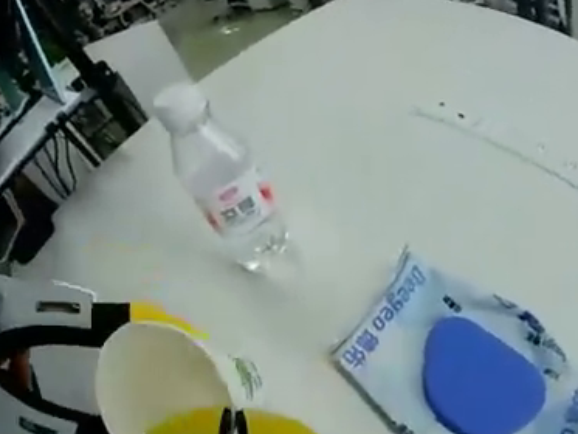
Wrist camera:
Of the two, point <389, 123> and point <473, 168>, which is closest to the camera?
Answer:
point <473, 168>
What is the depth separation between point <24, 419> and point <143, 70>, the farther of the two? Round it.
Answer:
63 inches
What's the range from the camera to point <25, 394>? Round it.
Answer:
4 inches
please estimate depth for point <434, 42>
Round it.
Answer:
20 inches
